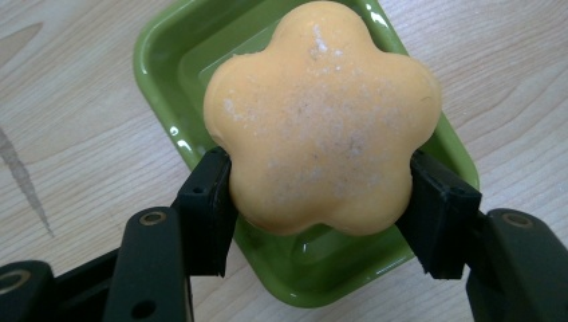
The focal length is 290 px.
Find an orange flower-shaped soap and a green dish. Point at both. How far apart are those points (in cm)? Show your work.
Orange flower-shaped soap: pixel (322, 108), depth: about 7.4 cm
Green dish: pixel (312, 264), depth: about 14.2 cm
Gap in the image plane: about 6.4 cm
Depth gap = 14.2 - 7.4 = 6.8 cm
Total distance = sqrt(gap in the image plane^2 + depth gap^2) = sqrt(6.4^2 + 6.8^2) = 9.3 cm
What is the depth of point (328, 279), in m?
0.13
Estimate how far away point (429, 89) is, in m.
0.07
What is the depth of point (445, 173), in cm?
8.0
